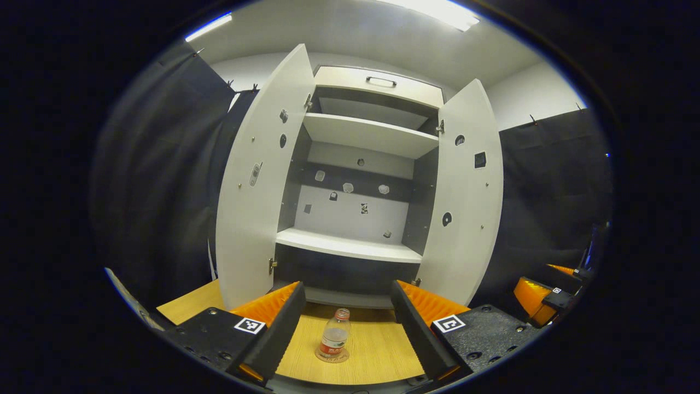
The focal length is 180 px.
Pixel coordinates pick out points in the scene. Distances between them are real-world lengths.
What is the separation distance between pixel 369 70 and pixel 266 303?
0.801 metres

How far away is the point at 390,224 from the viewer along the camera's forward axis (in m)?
0.761

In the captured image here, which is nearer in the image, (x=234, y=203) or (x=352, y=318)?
(x=234, y=203)

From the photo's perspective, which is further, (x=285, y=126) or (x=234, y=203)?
(x=285, y=126)

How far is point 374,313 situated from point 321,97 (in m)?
1.004

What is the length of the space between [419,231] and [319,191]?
45.5 centimetres

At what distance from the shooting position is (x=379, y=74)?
507 millimetres

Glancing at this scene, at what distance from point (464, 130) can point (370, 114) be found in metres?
0.452

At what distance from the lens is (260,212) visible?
0.354 meters

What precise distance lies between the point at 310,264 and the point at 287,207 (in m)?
0.305

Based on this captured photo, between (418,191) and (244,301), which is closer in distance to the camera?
(244,301)

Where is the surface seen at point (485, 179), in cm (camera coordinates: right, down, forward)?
(28.0, -4.9, 27.4)

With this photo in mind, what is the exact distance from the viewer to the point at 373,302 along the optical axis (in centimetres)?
50.5

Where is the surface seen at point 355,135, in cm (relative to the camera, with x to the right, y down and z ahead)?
(2.6, -28.4, 62.7)

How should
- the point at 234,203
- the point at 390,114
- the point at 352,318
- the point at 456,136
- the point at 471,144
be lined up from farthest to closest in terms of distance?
the point at 390,114
the point at 352,318
the point at 456,136
the point at 471,144
the point at 234,203

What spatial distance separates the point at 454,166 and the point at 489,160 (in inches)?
5.61

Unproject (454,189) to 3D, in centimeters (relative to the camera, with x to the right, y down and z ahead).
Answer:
(27.4, -3.3, 39.4)

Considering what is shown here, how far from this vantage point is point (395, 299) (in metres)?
0.128

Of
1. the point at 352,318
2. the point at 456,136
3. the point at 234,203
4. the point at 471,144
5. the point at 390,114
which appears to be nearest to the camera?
the point at 234,203

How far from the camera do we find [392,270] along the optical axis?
0.727m

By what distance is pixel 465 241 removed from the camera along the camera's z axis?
311mm

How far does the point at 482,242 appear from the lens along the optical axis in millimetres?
254

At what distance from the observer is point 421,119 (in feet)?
2.029
